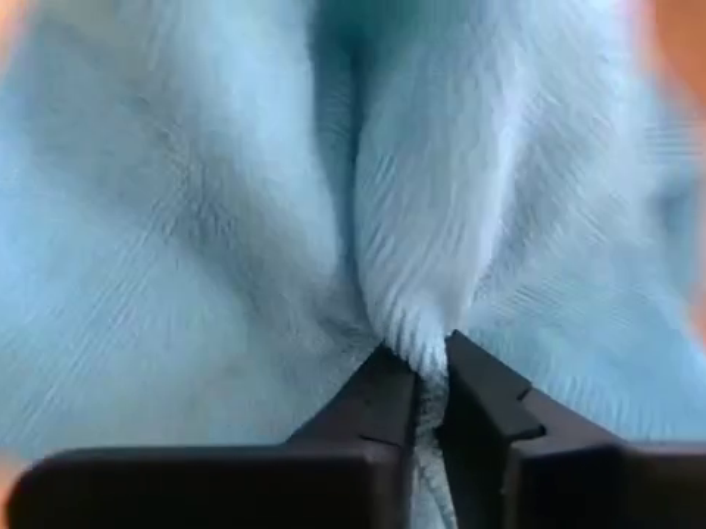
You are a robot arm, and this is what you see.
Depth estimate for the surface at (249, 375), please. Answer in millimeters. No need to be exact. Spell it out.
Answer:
one hundred twenty-three millimetres
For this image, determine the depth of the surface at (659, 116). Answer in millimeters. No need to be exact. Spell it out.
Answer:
one hundred sixteen millimetres
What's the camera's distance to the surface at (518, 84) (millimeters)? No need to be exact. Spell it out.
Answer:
one hundred three millimetres
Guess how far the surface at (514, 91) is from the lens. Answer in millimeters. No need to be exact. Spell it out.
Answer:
one hundred two millimetres
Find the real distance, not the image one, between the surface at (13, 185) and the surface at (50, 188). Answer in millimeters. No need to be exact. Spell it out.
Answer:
nine millimetres
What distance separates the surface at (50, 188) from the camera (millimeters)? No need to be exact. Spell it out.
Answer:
one hundred twenty millimetres
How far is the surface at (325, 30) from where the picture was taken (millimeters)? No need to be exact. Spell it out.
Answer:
one hundred sixteen millimetres
